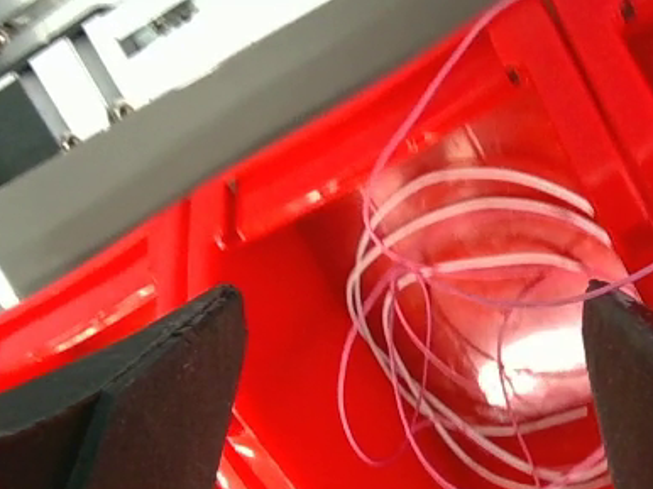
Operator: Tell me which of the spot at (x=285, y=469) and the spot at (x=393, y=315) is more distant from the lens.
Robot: The spot at (x=393, y=315).
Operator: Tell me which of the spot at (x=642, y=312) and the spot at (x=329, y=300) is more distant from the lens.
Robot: The spot at (x=329, y=300).
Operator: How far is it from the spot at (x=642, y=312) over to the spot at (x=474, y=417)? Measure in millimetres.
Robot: Close to 138 millimeters.
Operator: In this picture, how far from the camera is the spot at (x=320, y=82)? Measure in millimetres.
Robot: Roughly 219 millimeters.
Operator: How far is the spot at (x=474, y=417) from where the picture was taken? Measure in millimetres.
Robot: Looks like 243 millimeters.
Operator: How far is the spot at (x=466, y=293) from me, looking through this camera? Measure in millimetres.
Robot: Roughly 226 millimeters.
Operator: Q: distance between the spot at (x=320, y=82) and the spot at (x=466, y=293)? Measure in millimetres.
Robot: Roughly 87 millimeters in a straight line.
